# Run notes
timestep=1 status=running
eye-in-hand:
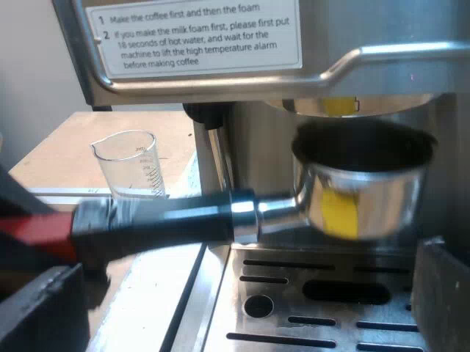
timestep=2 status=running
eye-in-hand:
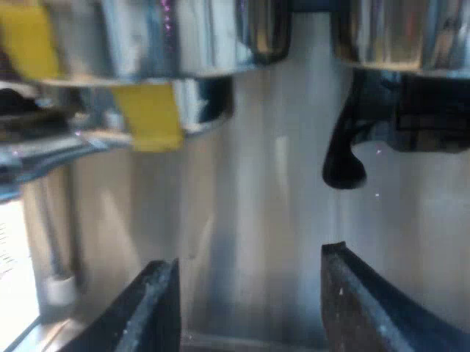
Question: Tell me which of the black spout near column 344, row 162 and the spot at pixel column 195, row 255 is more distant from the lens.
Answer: The spot at pixel column 195, row 255.

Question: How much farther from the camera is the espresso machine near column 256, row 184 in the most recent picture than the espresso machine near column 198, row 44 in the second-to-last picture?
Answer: 6.3 cm.

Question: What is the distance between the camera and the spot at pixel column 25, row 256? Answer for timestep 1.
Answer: 19.7 cm.

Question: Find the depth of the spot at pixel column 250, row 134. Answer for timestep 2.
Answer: 20.7 cm.

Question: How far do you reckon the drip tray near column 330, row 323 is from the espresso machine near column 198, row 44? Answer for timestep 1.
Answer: 19.8 cm.

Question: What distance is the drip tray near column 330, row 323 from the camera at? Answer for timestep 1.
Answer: 27.9 cm.

